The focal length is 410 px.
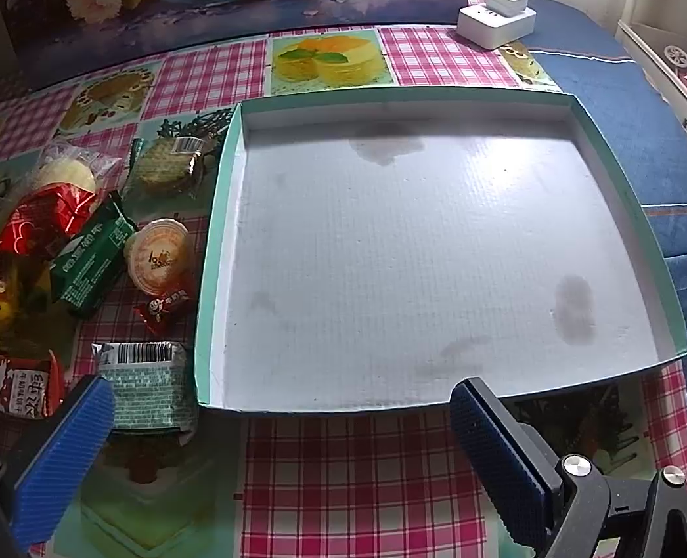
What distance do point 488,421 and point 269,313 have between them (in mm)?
165

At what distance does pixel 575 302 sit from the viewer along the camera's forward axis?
230 millimetres

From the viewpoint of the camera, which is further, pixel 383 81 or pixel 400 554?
pixel 383 81

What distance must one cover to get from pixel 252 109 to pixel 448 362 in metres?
0.23

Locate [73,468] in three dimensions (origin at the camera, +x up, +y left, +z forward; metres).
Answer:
(-0.045, 0.060, 0.070)

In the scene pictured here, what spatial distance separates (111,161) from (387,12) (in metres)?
0.34

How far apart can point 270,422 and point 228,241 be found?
11.7 cm

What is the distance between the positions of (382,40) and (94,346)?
0.39 meters

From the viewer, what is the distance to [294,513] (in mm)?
180

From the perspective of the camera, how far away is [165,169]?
0.886 ft

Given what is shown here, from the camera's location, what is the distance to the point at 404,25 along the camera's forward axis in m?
0.39

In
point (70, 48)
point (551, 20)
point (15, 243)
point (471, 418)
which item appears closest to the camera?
point (471, 418)

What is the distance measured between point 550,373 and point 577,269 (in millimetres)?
76

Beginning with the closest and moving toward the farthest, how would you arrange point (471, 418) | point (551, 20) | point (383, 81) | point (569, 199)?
point (471, 418), point (569, 199), point (383, 81), point (551, 20)

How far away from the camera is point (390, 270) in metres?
0.24

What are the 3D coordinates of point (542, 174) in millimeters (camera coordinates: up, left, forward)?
(77, -157, 279)

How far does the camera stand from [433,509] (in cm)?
17.9

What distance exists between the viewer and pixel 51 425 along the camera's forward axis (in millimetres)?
69

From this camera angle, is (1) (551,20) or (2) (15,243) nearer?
(2) (15,243)

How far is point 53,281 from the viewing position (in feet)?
0.68

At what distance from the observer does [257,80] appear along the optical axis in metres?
0.35

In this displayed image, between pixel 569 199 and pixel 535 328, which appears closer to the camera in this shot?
pixel 535 328

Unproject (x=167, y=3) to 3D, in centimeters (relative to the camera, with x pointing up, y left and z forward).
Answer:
(31.7, 18.8, 35.0)
